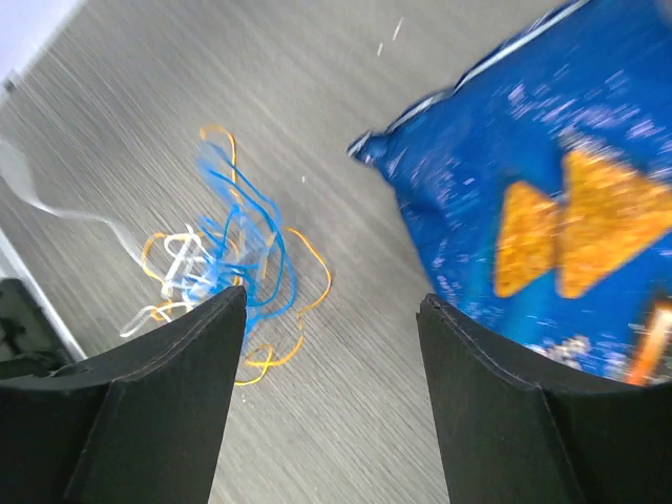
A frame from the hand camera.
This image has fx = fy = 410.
Tell me if pixel (252, 310) is nearer to the camera than 20 centimeters. Format: JSON Answer: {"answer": false}
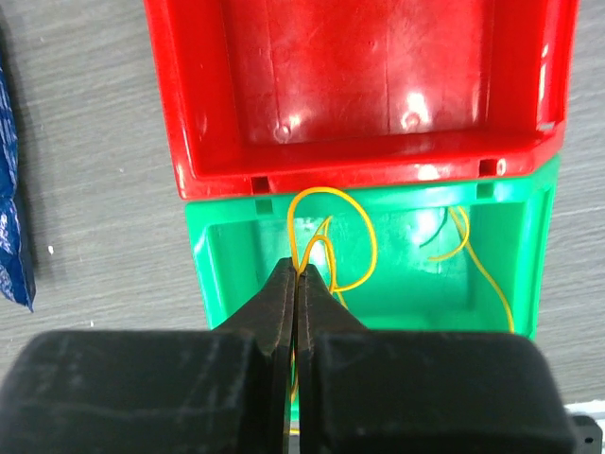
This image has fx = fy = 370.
Tell me if pixel (145, 239) is nearer to the camera than 51 centimeters. Format: JSON Answer: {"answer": true}
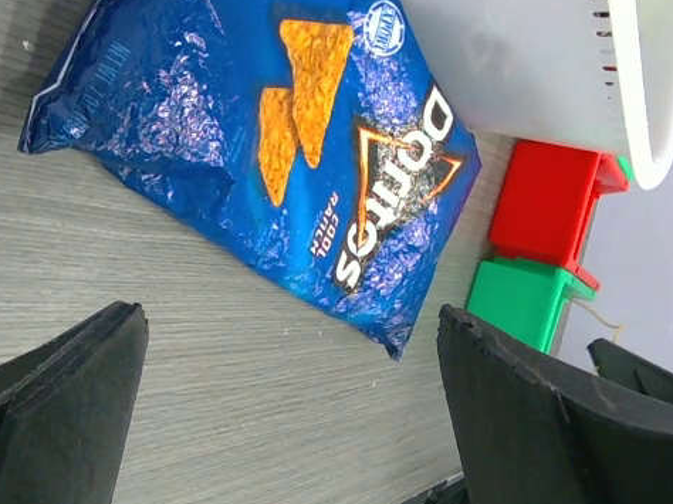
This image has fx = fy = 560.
Tell me if pixel (274, 44) is nearer to the camera than 15 centimeters. Format: JSON Answer: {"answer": false}
